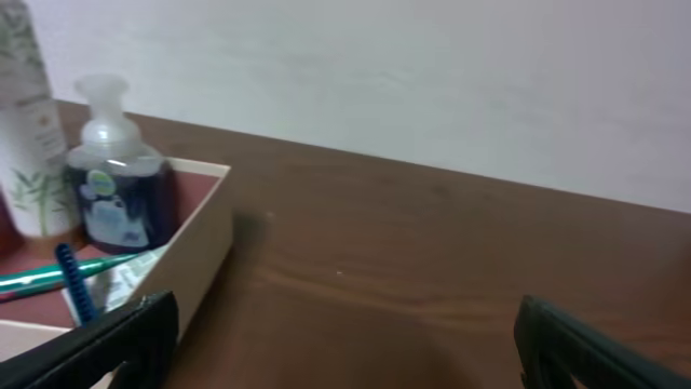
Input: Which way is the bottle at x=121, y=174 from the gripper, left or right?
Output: left
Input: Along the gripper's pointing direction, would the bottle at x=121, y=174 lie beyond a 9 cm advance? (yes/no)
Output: yes
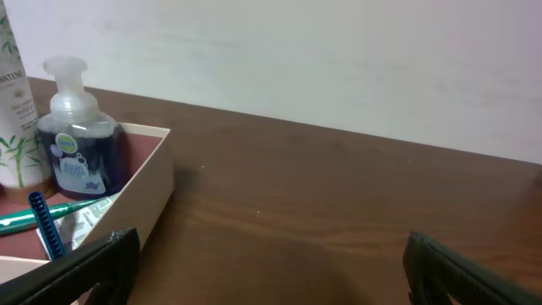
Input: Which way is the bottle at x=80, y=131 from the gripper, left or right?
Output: left
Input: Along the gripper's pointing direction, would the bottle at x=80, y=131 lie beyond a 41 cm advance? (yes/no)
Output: no
